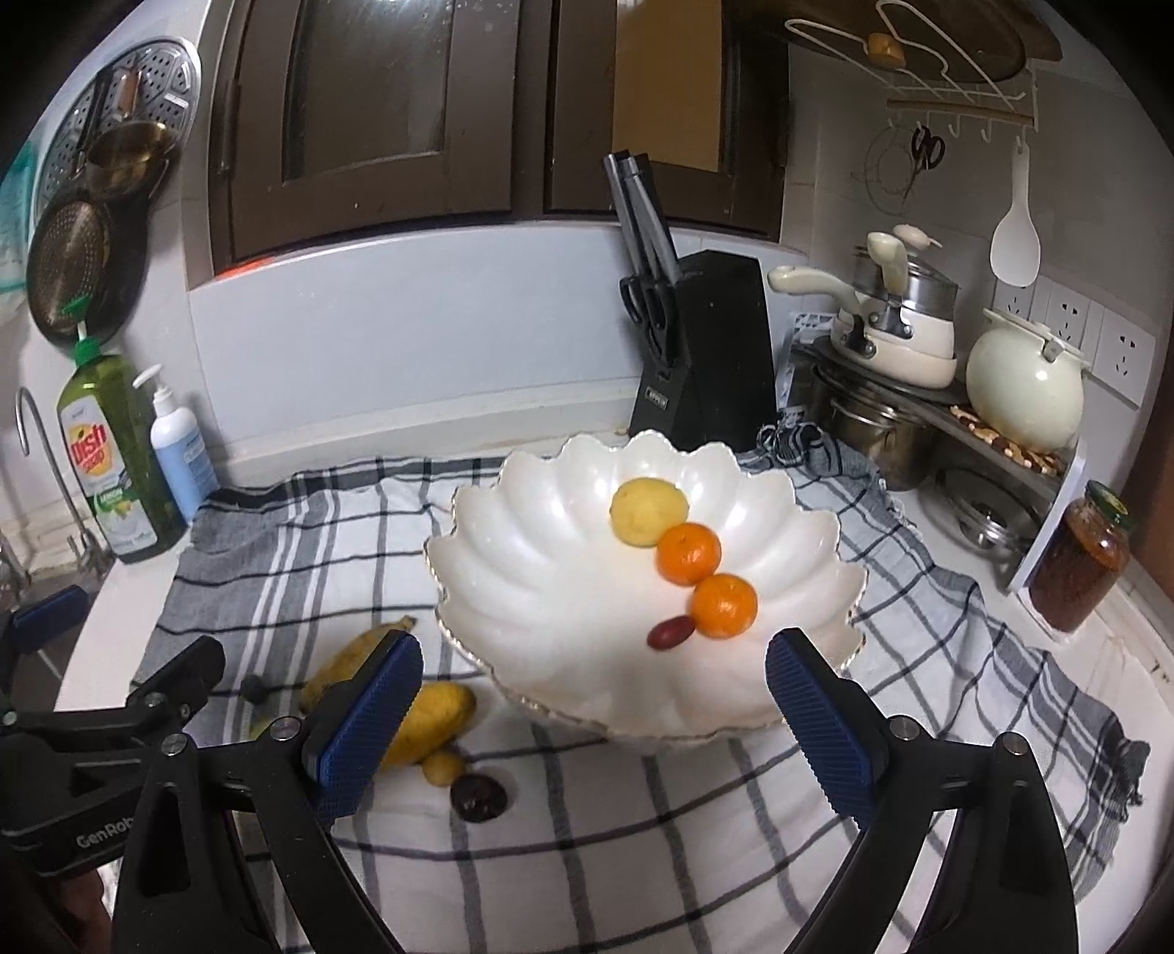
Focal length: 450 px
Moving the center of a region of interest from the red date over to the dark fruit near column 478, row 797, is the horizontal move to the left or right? Left.
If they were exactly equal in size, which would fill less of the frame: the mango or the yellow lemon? The yellow lemon.
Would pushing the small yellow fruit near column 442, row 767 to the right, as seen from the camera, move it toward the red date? Yes.
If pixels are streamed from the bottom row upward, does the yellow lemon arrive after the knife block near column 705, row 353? No.
